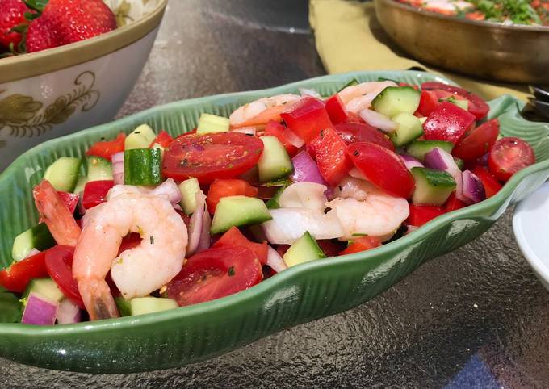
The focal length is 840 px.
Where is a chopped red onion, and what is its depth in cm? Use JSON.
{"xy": [446, 166], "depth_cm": 34.5}
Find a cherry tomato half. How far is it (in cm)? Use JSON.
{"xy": [211, 156], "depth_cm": 33.0}
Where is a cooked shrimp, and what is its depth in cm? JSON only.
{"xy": [132, 261], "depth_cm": 29.0}
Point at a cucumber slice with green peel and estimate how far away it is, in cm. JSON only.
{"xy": [238, 213], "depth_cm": 30.7}
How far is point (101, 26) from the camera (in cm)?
38.2
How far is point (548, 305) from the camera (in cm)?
33.4
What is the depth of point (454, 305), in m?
0.337
